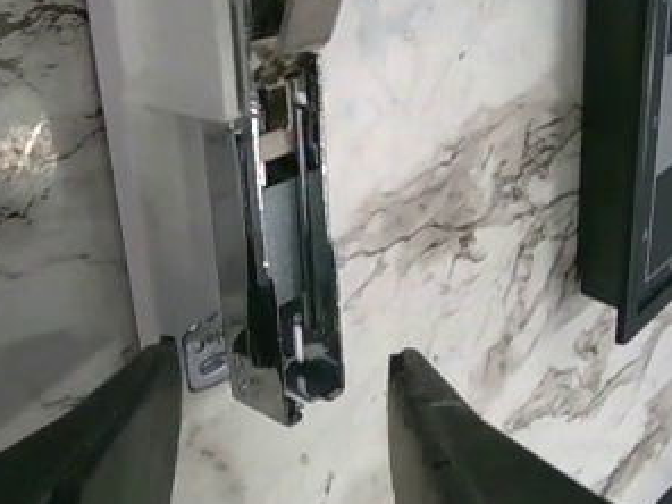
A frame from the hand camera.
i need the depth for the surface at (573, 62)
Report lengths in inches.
Roughly 9.8 in.
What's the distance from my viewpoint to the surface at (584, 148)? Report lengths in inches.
Roughly 10.4 in.
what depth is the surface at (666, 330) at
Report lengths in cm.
Roughly 36.1 cm.
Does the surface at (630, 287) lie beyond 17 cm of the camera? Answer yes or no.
Yes.
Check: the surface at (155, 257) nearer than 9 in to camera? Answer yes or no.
Yes.
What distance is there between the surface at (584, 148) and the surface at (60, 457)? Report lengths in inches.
Roughly 8.1 in.
